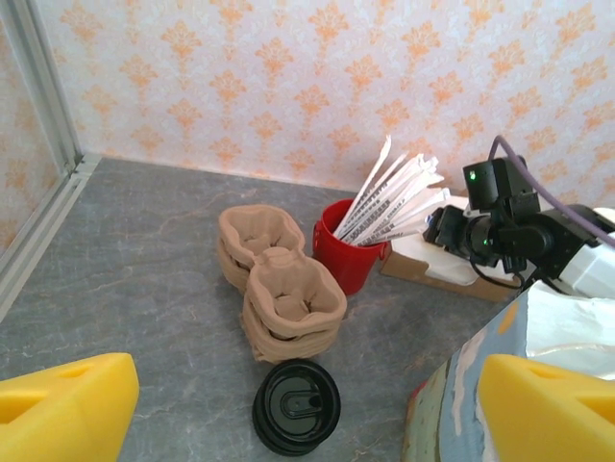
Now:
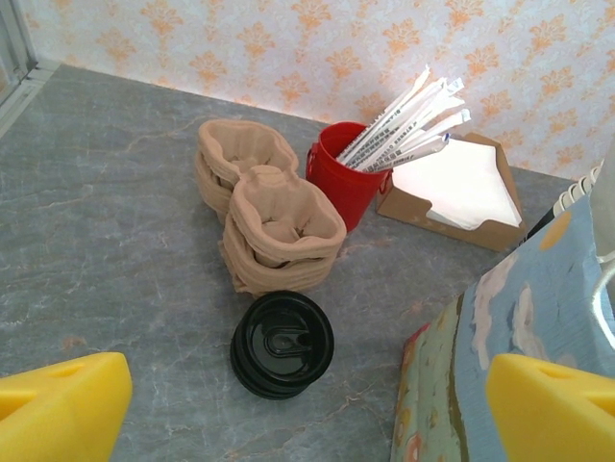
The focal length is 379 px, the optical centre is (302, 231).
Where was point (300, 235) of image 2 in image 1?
[308, 307]
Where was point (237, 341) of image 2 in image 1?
[257, 406]
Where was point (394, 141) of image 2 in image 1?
[387, 216]
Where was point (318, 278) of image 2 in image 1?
[325, 345]
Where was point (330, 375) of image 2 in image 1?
[340, 431]
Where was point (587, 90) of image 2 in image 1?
[571, 145]
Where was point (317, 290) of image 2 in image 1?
[327, 351]
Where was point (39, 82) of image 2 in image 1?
[85, 174]
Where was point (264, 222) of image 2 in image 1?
[277, 298]
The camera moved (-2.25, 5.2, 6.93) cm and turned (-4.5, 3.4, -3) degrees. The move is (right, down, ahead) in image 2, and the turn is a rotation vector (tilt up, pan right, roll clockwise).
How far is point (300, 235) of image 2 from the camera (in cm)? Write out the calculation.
Match in image 1: (308, 307)
Lens distortion: small
Corrected for the turn = (308, 307) rotated by (4.5, -3.4, 3) degrees = (282, 276)
Parallax in y = 276 - 235 = 41 px
Pixels from centre = 276 - 231 = 45 px
Depth = (focal length × move down - pixels from centre × move ahead) / parallax = (379 × 5.2 - 45 × 6.93) / 41 = (1970.8 - 311.85) / 41 = 1658.95 / 41 = 40.5 cm
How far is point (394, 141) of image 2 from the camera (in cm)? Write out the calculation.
Match in image 1: (387, 216)
Lens distortion: small
Corrected for the turn = (387, 216) rotated by (4.5, -3.4, 3) degrees = (366, 190)
Parallax in y = 190 - 141 = 49 px
Pixels from centre = 190 - 231 = -41 px
Depth = (focal length × move down - pixels from centre × move ahead) / parallax = (379 × 5.2 - (-41) × 6.93) / 49 = (1970.8 - (-284.13)) / 49 = 2254.93 / 49 = 46.0 cm
